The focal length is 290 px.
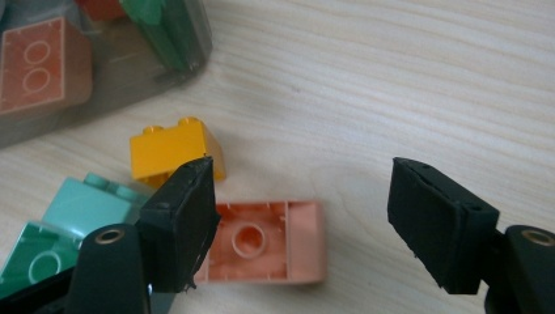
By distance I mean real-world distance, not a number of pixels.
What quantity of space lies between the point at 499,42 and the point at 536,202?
89 millimetres

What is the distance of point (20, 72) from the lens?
0.134m

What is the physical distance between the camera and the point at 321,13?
170 mm

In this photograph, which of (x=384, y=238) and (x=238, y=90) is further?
(x=238, y=90)

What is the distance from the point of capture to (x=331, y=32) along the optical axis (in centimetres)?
16.6

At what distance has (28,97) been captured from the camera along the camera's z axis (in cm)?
13.0

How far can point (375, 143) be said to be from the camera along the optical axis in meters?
0.144

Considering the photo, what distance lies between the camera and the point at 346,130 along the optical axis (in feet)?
0.483

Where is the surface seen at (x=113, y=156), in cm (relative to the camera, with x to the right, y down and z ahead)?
(-8.7, 0.0, 15.0)

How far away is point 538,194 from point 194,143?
0.159 meters

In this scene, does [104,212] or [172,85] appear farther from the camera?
[172,85]

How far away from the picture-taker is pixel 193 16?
132mm

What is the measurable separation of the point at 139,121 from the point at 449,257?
0.153 m

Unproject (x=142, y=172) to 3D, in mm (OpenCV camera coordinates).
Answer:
(-54, 6, 114)

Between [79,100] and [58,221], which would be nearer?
[58,221]

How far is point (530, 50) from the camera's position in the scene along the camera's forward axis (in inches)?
6.11

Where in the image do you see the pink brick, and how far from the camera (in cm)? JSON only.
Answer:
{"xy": [268, 241], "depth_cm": 11.8}
